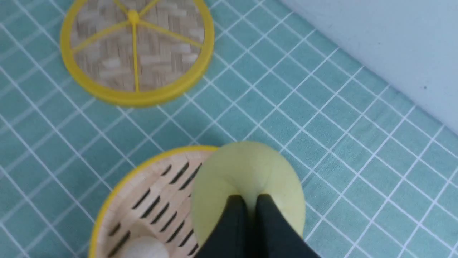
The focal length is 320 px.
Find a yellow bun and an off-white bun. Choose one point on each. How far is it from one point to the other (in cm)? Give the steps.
Yellow bun: at (245, 170), depth ≈ 12.1 cm
Off-white bun: at (144, 247), depth ≈ 34.1 cm
Offset in the image plane ≈ 14.4 cm
Depth offset = 34.1 − 12.1 = 22.0 cm
Straight-line distance = √(offset in the image plane² + depth offset²) = √(14.4² + 22.0²) = 26.3 cm
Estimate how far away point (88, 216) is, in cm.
40.6
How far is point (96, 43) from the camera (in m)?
0.462
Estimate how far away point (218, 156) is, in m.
0.131
